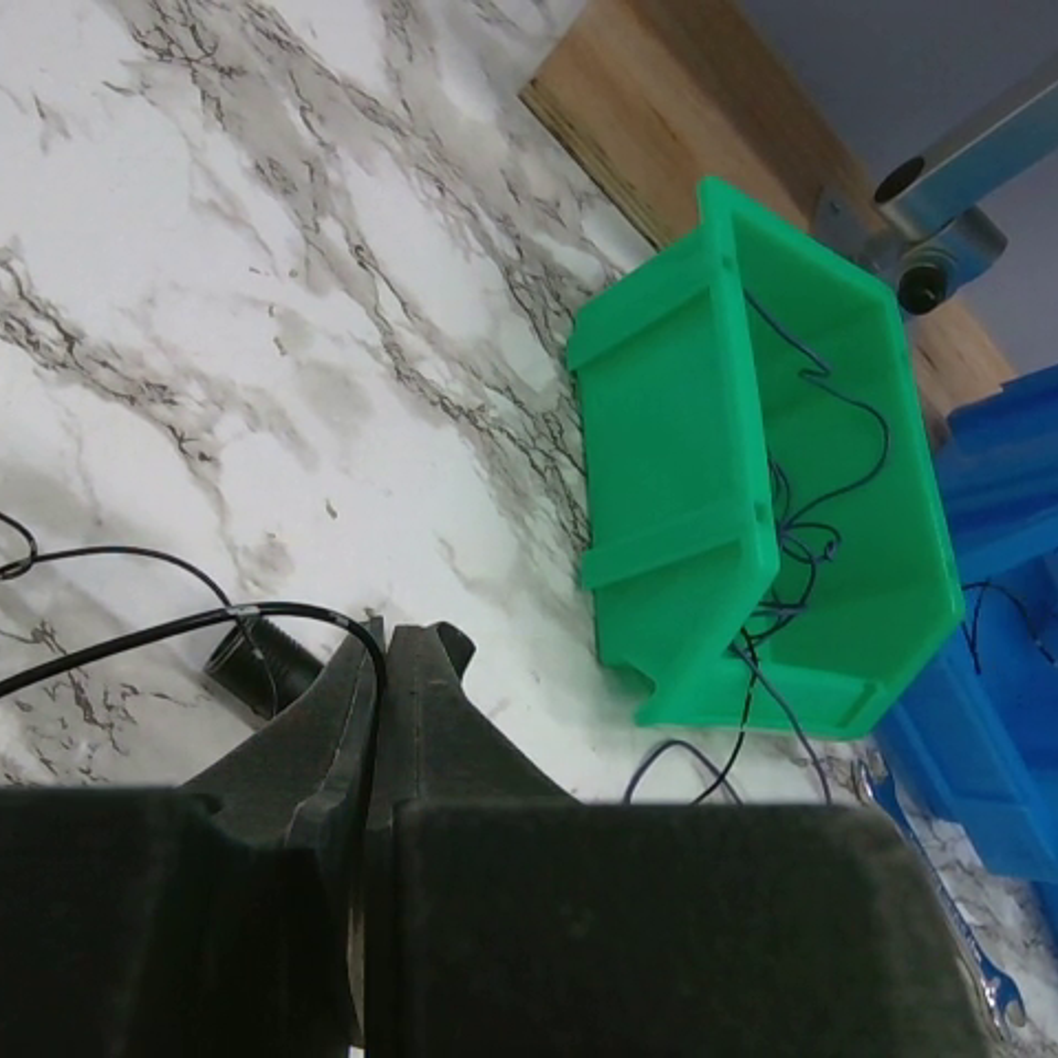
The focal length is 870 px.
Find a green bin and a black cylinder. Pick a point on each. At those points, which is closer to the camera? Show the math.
Green bin: at (695, 391), depth ≈ 28.2 cm
Black cylinder: at (267, 673), depth ≈ 21.8 cm
Depths: 21.8 < 28.2
Closer to the camera: black cylinder
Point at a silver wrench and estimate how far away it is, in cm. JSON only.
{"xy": [876, 787], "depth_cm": 38.3}
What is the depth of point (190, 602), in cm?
22.9
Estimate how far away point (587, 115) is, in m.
0.38
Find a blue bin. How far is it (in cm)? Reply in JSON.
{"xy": [1028, 479], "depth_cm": 35.0}
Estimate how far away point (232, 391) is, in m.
0.26
